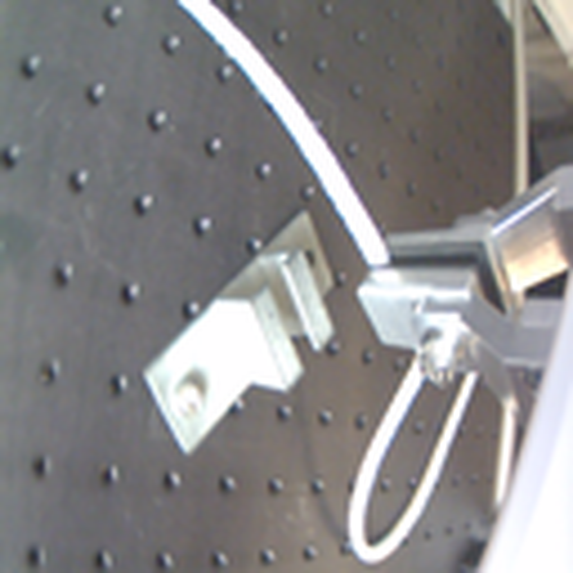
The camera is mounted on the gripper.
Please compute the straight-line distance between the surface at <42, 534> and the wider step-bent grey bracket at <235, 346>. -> 8.8 centimeters
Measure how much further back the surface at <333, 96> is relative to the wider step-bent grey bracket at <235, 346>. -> 4.0 centimeters
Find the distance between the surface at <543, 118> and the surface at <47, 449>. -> 49.3 centimeters
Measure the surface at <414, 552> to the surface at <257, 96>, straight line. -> 21.0 centimeters
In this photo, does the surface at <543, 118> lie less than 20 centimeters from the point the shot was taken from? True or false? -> False
